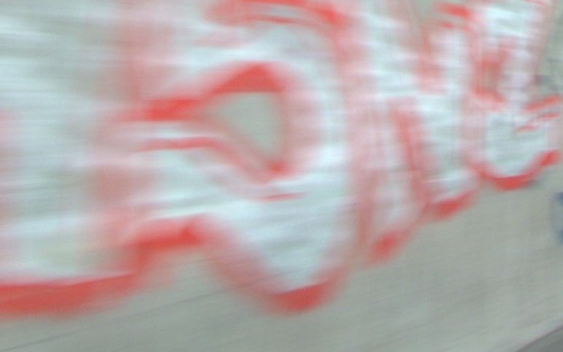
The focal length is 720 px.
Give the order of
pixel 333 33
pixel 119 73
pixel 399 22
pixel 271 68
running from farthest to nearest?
pixel 399 22 → pixel 333 33 → pixel 271 68 → pixel 119 73

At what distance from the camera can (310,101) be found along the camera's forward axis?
8.58 ft

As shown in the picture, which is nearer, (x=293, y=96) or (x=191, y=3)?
(x=191, y=3)

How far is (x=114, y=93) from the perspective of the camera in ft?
6.55

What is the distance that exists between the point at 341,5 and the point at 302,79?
0.35 meters

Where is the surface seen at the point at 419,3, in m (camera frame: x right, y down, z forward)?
(0.59, -0.72, 3.08)

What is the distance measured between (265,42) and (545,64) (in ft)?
7.24

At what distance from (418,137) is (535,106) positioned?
1169mm

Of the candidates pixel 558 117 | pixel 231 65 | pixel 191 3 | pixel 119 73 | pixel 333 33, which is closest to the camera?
pixel 119 73

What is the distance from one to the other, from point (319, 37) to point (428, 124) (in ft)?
2.68

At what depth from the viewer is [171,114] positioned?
2.13 meters

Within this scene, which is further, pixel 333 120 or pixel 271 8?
pixel 333 120

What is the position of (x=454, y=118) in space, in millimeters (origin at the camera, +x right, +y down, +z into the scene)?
(792, -258, 3375)

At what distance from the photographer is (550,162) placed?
13.7 ft

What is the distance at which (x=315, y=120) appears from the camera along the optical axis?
8.73 ft

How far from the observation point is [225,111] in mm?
2315

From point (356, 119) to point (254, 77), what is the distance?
59 cm

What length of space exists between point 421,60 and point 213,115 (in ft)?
4.02

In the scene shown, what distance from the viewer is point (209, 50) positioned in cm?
226

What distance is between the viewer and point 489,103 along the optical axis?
3603 mm

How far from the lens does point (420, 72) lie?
3139mm

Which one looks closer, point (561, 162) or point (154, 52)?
point (154, 52)

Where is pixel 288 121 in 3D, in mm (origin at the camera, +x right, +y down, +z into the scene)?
(24, -186, 2544)
